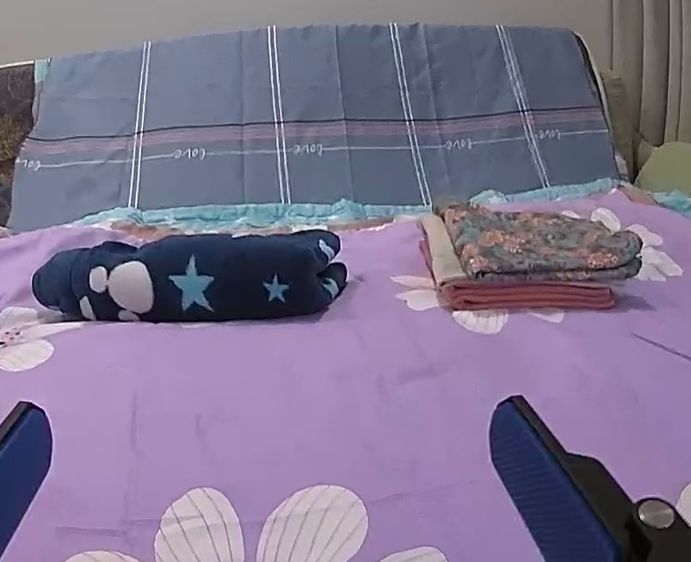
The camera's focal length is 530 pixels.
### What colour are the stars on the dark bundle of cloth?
The stars are light blue.

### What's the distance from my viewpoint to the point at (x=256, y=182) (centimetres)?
108.1 cm.

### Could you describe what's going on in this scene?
Two blue gripper jaws reach in from the bottom of the view over a flower-patterned cover. A dark bundle of cloth lies on the left and a small pile of fabrics sits on the right. Behind them, a striped cloth with the word "love" on it is draped over something upright.

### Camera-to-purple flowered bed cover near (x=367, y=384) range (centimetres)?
Its depth is about 42.3 cm.

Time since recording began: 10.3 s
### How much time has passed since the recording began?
10.3 seconds have passed since the recording began.

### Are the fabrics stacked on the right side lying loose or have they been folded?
They have been folded into a neat stack.

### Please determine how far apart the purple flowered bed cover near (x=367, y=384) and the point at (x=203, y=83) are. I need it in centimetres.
Around 93.2 cm, point to point.

